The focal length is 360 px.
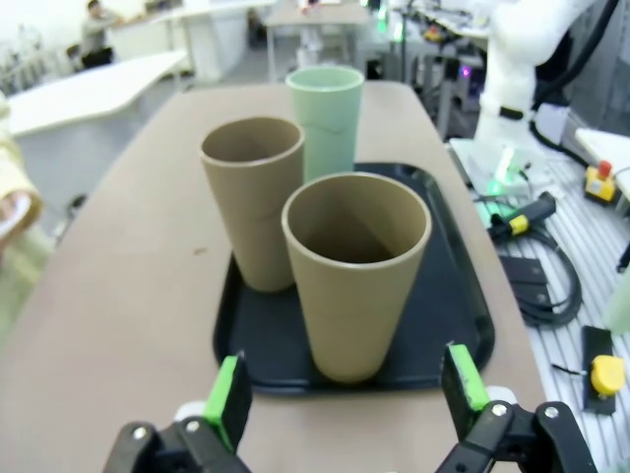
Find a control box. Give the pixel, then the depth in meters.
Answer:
(536,267), 0.545 meters

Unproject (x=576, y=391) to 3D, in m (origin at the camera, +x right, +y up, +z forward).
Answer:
(0.381, -0.217, 0.388)

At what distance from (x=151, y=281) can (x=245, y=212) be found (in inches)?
7.21

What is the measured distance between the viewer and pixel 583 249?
582mm

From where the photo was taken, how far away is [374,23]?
2.132 metres

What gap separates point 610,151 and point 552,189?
0.307 meters

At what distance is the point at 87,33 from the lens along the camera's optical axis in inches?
120.58

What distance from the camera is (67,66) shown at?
3.375m

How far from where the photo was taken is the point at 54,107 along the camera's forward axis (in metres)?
0.961

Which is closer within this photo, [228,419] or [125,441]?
[125,441]

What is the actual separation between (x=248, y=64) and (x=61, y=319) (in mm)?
4102

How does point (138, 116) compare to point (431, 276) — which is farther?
point (138, 116)

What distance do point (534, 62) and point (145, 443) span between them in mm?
777

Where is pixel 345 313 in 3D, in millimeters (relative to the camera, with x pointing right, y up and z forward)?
(18, -42, 208)

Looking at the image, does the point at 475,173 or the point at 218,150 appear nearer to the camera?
the point at 218,150

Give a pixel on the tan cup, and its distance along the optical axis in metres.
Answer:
(354, 286), 0.189 metres

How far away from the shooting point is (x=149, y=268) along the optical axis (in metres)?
0.397

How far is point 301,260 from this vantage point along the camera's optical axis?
193mm

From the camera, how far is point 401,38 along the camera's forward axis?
5.957ft
